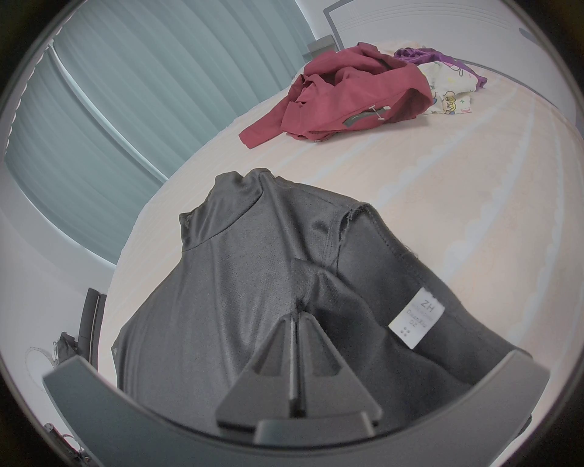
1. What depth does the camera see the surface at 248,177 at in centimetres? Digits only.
21.7
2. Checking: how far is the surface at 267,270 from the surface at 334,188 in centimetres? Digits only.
10.5
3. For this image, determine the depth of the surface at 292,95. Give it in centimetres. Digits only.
24.7
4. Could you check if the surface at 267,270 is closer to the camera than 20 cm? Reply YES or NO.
YES.
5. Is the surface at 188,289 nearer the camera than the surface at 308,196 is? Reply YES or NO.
NO.
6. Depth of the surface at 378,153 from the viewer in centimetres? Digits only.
15.4
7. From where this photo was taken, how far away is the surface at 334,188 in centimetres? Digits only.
15.7
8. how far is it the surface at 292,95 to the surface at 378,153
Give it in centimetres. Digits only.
22.4
